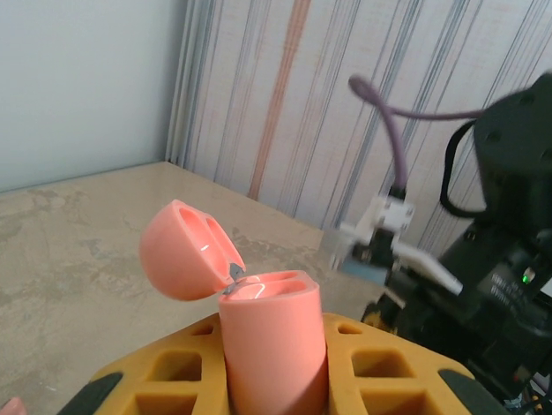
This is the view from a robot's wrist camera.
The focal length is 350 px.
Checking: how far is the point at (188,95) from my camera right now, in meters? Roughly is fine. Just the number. 0.88
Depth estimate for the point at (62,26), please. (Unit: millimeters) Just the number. 614
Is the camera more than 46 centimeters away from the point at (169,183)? Yes
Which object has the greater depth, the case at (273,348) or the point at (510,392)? point at (510,392)
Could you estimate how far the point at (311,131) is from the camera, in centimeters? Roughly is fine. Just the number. 78
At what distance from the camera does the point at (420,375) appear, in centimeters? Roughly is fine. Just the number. 6
